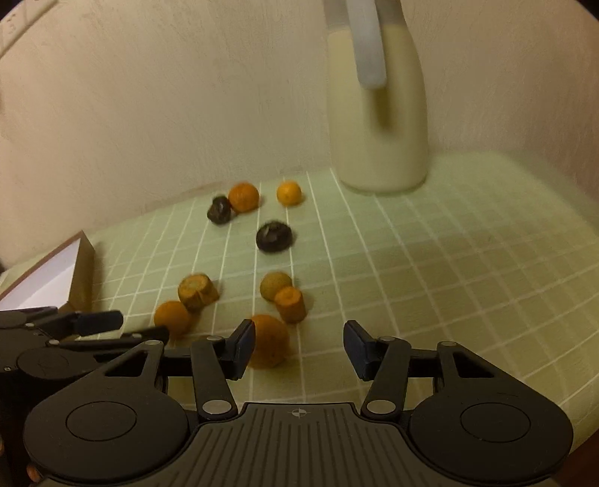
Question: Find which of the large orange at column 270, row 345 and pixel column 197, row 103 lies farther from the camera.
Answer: pixel column 197, row 103

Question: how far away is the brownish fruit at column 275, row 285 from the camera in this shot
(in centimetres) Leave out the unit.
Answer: 23.9

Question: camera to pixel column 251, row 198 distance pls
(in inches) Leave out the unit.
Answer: 14.4

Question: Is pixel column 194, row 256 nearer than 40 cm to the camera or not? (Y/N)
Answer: Y

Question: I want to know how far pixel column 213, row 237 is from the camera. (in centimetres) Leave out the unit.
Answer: 35.1

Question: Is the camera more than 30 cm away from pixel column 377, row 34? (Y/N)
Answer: N

